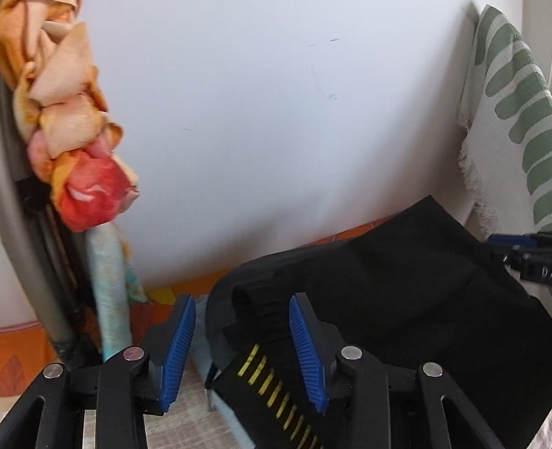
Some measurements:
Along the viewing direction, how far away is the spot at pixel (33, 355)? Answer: The range from the camera to the spot at pixel (33, 355) is 15.9 cm.
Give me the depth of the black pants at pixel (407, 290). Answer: The z-distance from the camera to the black pants at pixel (407, 290) is 17.6 cm.
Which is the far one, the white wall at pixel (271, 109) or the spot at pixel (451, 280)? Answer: Between the white wall at pixel (271, 109) and the spot at pixel (451, 280), the more distant from the lens is the white wall at pixel (271, 109).
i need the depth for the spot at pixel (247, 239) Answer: In this image, the depth of the spot at pixel (247, 239) is roughly 28.8 cm.
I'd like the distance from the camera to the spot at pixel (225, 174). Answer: The camera sees the spot at pixel (225, 174) at a depth of 22.6 cm.
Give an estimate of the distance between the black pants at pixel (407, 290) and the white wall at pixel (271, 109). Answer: The estimated distance from the white wall at pixel (271, 109) to the black pants at pixel (407, 290) is 17.2 cm.
